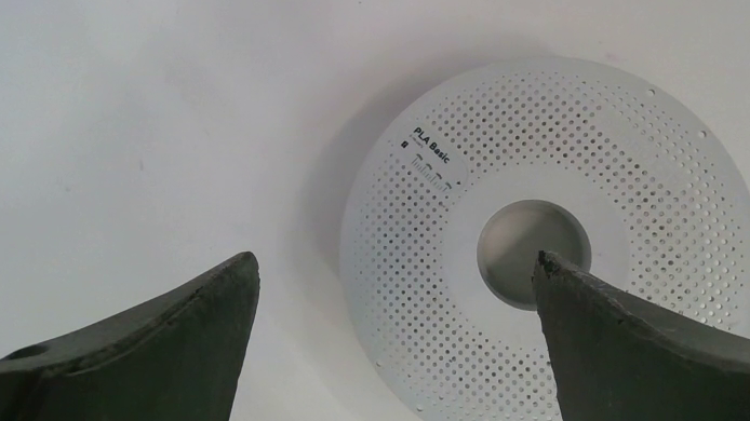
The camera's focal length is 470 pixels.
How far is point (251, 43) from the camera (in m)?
0.347
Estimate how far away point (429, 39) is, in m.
0.316
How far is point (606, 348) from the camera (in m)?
0.096
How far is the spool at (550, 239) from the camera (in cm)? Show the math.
Real size ≈ 19.7 cm
Edges: (375, 364), (707, 129)
Apparent size = √((707 − 375)² + (364 − 129)²) = 407 px
Depth = focal length × real size ÷ apparent size = 470 × 19.7 ÷ 407 = 22.7 cm
